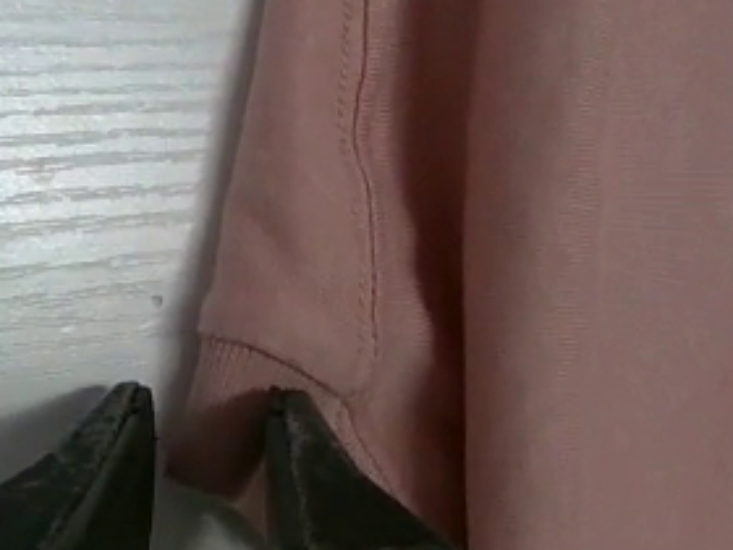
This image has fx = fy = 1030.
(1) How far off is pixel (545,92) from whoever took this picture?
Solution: 176 mm
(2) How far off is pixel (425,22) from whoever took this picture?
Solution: 176 mm
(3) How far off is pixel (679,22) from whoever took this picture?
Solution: 212 mm
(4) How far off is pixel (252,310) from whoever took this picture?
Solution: 154 mm
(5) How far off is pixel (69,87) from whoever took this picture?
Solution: 145 mm
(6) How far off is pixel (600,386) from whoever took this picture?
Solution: 194 mm
